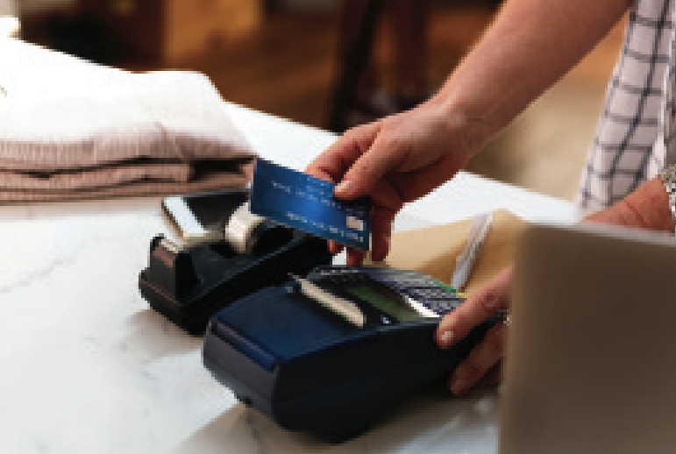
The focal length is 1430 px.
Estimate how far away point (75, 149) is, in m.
1.21
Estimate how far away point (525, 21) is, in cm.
129.2
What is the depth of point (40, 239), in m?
1.14
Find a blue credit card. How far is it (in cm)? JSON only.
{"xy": [309, 205], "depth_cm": 103.0}
